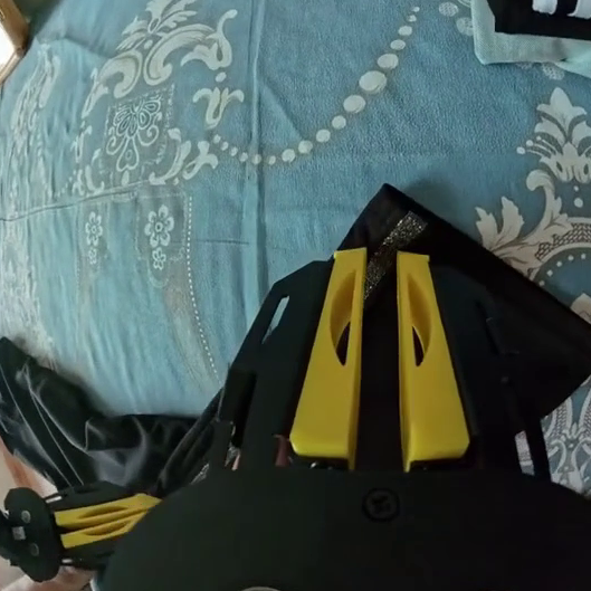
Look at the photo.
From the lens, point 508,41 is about 158 mm away.
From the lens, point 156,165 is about 333 mm away.
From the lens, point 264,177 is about 276 mm away.
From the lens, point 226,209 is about 295 mm away.
